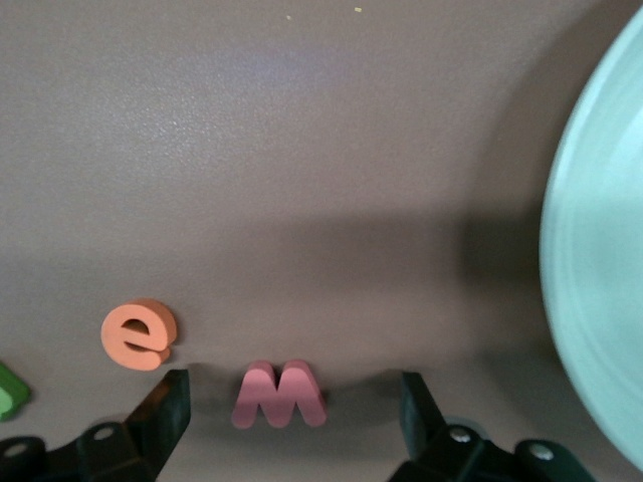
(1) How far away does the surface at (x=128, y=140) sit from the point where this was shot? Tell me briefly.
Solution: The range from the camera to the surface at (x=128, y=140) is 140mm.
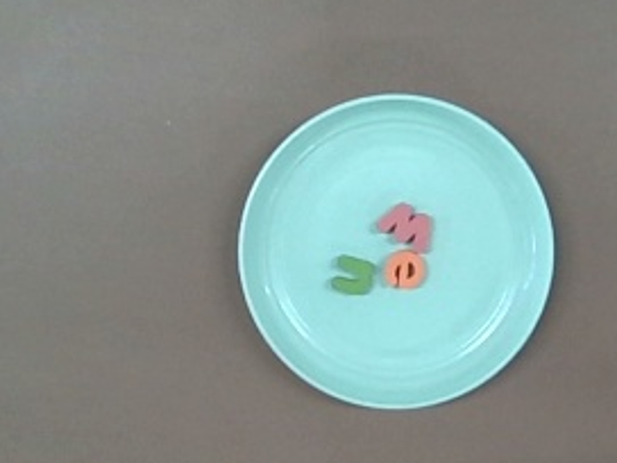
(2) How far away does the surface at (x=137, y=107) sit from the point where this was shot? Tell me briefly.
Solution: The range from the camera to the surface at (x=137, y=107) is 590mm.
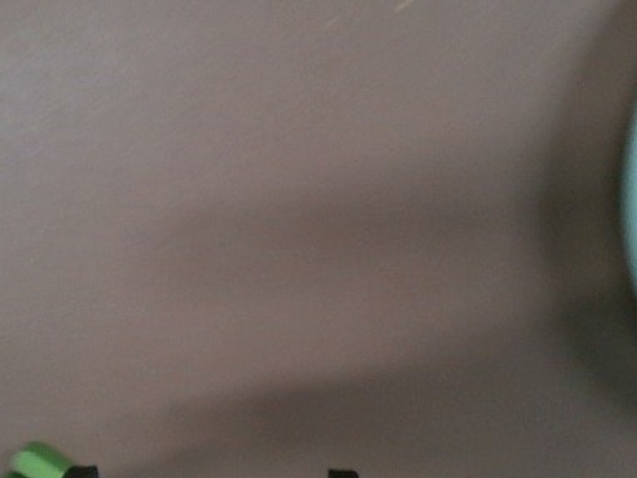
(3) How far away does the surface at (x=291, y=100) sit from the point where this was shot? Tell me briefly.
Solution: The range from the camera to the surface at (x=291, y=100) is 207mm.
